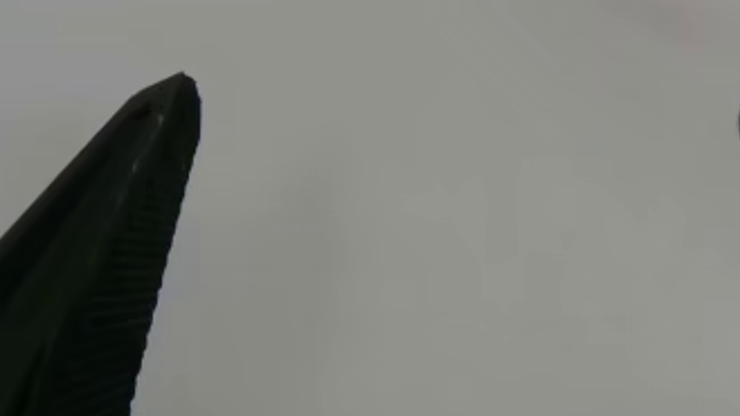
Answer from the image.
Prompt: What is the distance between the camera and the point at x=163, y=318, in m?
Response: I'd say 0.270 m.

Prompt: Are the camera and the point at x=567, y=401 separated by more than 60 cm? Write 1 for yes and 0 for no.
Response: 0

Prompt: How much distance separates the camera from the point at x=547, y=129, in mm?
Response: The point at x=547, y=129 sits about 323 mm away.

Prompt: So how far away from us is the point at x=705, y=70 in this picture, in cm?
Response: Somewhere near 34.3 cm.

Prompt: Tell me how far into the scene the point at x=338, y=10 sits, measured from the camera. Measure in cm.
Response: It's roughly 39.2 cm from the lens.

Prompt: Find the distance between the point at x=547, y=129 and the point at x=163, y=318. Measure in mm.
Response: approx 180 mm

